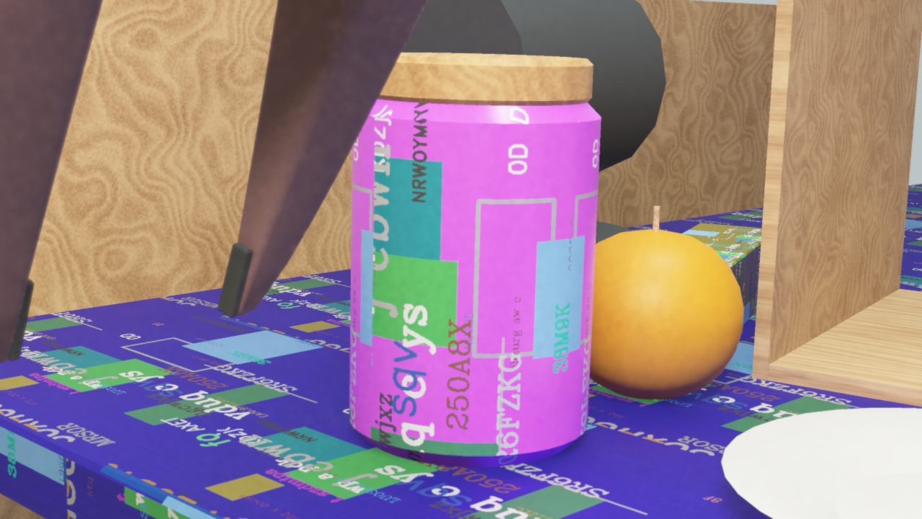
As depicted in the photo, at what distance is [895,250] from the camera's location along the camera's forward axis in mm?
724

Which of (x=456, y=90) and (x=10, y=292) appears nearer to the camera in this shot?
(x=10, y=292)

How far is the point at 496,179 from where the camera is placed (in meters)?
0.422

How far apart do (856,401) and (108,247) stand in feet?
1.576

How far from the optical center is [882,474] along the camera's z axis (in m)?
0.435

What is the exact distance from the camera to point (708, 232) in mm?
724

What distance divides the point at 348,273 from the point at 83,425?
0.314 meters

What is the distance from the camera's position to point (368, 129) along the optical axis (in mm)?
438

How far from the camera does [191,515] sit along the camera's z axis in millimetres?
399

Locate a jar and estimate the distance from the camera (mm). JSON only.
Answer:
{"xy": [475, 259], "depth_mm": 426}

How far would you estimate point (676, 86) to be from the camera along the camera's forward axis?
1229 mm

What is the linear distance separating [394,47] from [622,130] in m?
0.455

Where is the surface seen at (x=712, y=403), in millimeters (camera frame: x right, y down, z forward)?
(101, 58, 529)

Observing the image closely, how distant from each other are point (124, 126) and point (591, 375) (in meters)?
0.413

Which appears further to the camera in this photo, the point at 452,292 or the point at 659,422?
the point at 659,422

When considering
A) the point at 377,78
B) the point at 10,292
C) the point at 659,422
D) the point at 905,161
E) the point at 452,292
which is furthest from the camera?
the point at 905,161

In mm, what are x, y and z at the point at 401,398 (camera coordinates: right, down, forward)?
(-20, 47, 441)

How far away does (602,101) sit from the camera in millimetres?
687
